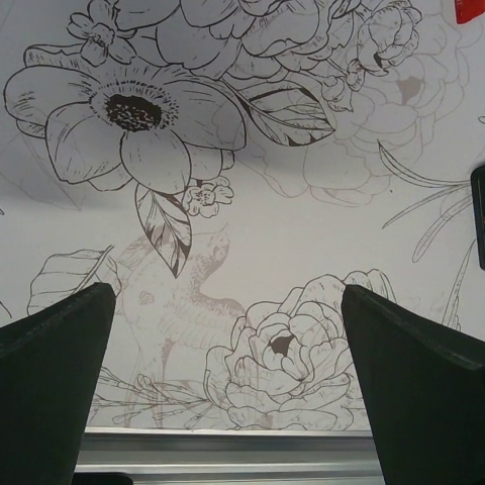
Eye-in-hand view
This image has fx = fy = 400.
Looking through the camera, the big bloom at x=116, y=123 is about 0.170 m away.
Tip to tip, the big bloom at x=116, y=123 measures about 0.097 m.
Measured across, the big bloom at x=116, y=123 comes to 0.057 m.
